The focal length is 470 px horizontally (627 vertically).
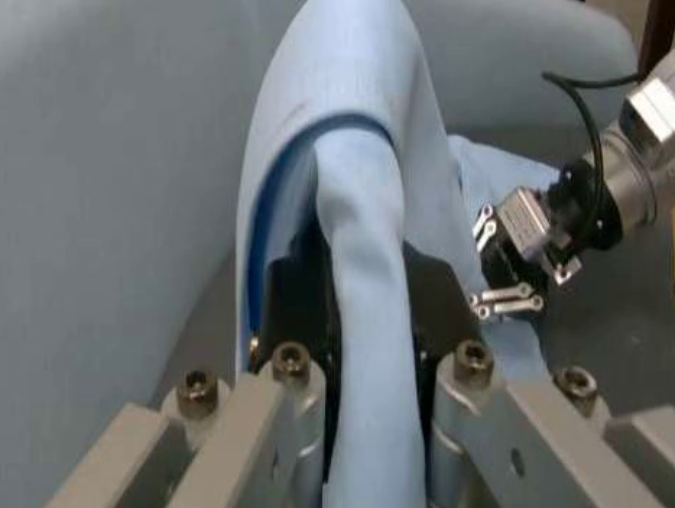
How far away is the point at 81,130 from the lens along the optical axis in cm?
51.1

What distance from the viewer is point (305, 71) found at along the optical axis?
0.129 m

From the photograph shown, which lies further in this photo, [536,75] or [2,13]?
[536,75]

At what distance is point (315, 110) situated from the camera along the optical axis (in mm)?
124

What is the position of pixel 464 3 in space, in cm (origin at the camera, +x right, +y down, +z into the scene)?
(18.2, -27.1, 68.7)

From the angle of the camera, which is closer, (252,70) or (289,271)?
(289,271)

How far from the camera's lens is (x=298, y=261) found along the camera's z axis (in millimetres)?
126

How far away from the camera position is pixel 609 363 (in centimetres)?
51.8

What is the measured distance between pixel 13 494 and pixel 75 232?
0.213 metres

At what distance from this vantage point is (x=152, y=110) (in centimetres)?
60.6

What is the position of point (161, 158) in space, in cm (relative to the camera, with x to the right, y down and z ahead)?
(-24.1, -9.7, 61.9)

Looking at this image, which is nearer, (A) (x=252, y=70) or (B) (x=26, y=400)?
(B) (x=26, y=400)

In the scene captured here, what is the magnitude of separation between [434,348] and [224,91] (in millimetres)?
704

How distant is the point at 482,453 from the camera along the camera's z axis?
0.092 meters

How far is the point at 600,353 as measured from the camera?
526 mm

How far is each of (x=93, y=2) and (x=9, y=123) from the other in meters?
0.168

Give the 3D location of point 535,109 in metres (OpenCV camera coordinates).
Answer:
(0.298, -0.164, 0.728)

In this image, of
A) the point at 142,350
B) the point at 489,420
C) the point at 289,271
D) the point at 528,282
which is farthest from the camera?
the point at 142,350

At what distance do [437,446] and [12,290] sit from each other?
19.19 inches

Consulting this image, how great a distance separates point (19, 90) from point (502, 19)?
0.618 meters

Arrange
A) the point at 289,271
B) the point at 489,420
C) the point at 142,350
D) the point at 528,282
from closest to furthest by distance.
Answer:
the point at 489,420 → the point at 289,271 → the point at 528,282 → the point at 142,350

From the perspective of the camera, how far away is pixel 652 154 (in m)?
0.380

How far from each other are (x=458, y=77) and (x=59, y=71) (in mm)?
560
